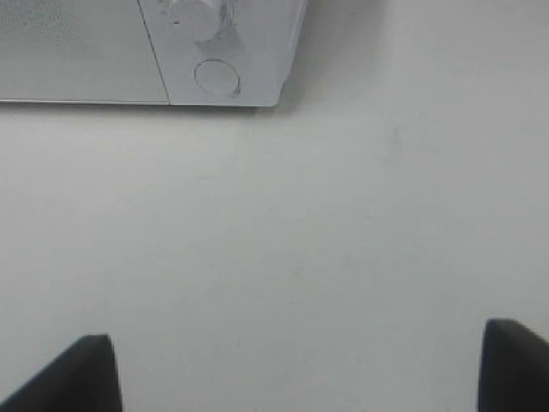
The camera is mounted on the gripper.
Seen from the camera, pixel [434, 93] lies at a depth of 55 cm.
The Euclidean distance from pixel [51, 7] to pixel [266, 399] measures 33 cm.
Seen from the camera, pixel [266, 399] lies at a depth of 38 cm.
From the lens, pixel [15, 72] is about 56 cm away.
